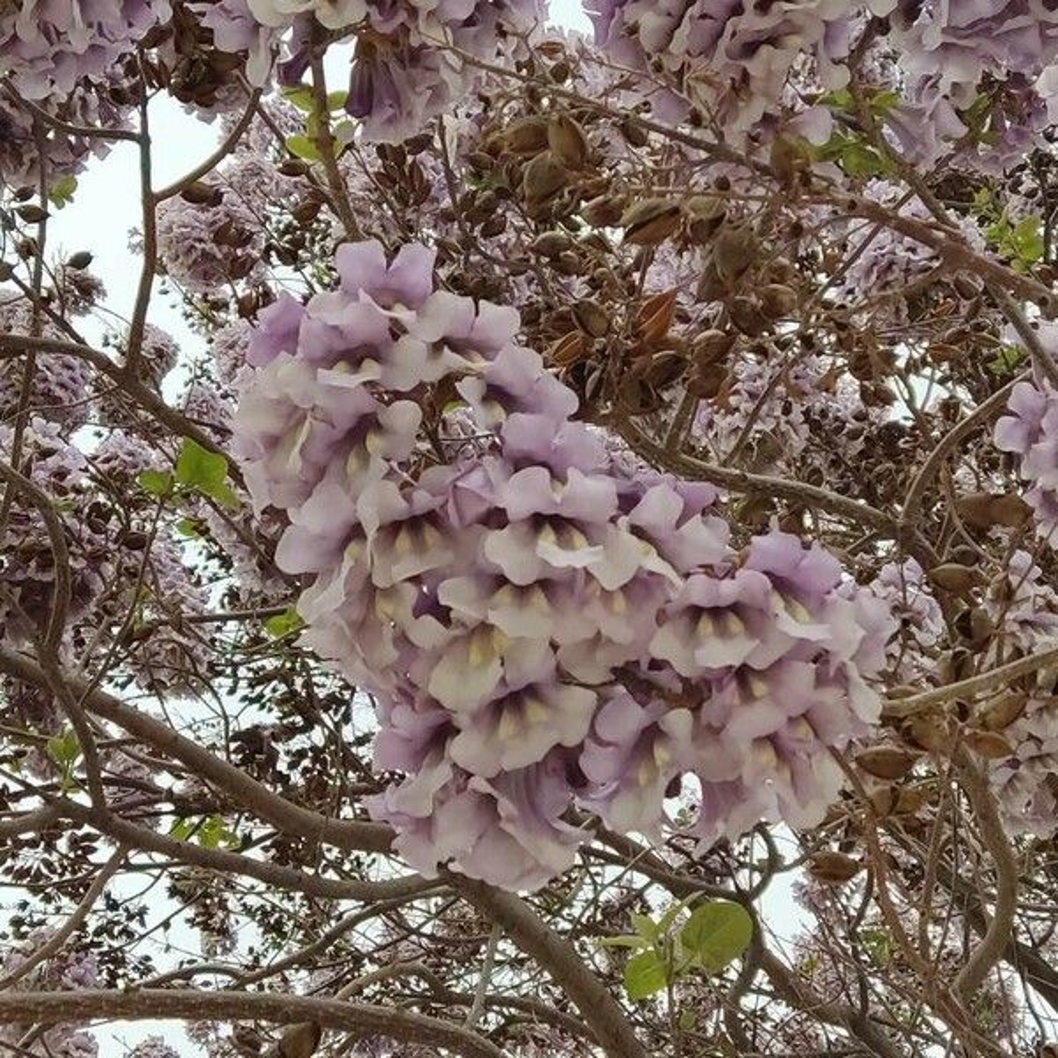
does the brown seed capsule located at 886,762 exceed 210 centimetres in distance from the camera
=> no
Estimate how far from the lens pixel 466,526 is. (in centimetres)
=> 79.6
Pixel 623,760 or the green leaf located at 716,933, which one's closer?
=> pixel 623,760
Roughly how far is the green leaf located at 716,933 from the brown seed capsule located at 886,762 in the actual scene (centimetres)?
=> 21.4
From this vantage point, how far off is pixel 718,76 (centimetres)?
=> 100.2
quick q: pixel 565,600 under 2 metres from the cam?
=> yes
